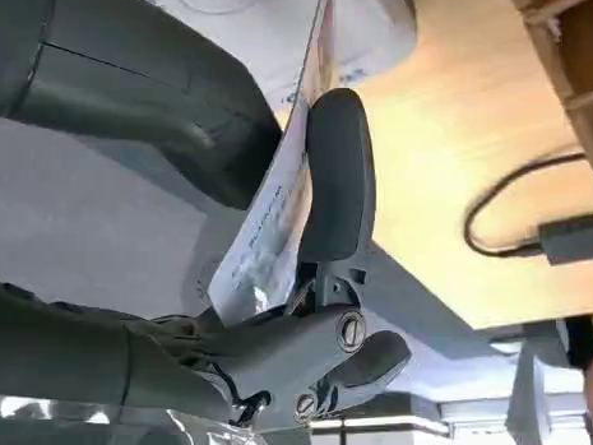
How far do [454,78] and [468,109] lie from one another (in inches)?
1.02

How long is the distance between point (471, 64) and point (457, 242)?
0.642 ft

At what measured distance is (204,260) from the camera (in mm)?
1242

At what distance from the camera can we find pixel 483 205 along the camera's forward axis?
14.61 inches

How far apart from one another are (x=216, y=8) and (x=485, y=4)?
11.6 centimetres

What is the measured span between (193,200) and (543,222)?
167.0 centimetres

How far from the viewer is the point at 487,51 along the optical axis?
0.834ft

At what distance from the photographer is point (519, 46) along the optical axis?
251 mm

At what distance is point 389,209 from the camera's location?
38.3cm

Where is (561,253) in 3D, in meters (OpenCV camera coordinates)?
(0.198, 0.023, 0.413)

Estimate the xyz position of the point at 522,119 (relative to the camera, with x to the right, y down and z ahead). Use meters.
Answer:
(0.122, -0.056, 0.298)

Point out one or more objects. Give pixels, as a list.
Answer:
- thin white printed card (272, 217)

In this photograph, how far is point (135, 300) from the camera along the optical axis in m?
2.947

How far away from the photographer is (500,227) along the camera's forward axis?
40.6cm

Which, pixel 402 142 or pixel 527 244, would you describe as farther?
pixel 527 244

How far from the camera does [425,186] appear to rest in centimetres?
35.6
